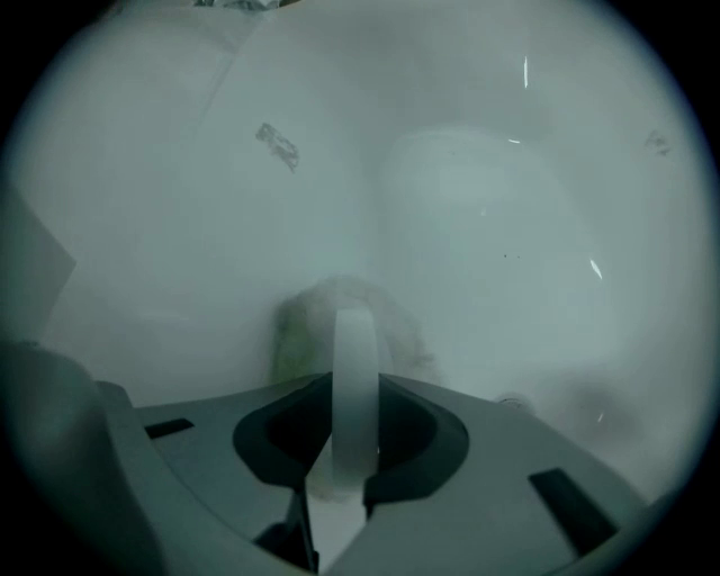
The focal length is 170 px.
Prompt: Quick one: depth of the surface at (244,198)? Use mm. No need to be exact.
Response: 119

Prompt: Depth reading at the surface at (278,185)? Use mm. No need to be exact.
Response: 150

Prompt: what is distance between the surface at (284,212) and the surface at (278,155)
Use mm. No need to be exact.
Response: 70

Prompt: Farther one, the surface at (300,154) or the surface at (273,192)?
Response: surface at (300,154)

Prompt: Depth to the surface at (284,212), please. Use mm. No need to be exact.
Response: 156

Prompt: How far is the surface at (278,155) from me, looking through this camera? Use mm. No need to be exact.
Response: 147

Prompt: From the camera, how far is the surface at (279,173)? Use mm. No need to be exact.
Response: 150

